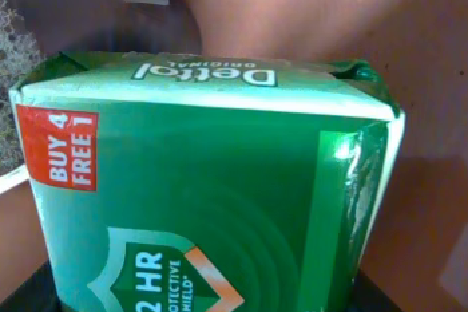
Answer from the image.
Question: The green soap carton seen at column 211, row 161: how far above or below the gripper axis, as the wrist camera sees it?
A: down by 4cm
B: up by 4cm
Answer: B

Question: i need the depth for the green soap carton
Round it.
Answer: 6cm

